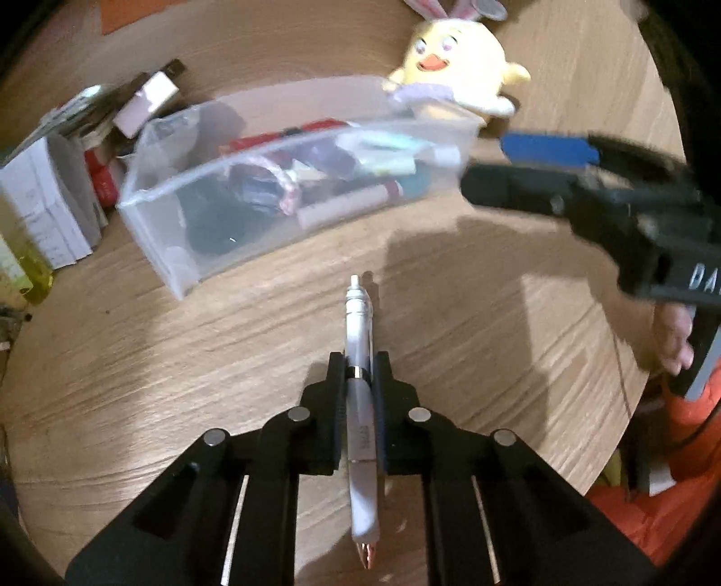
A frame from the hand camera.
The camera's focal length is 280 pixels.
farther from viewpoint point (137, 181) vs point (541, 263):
point (541, 263)
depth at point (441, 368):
137 millimetres
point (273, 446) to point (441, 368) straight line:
100 millimetres
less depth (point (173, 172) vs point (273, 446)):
point (273, 446)
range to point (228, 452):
62 millimetres
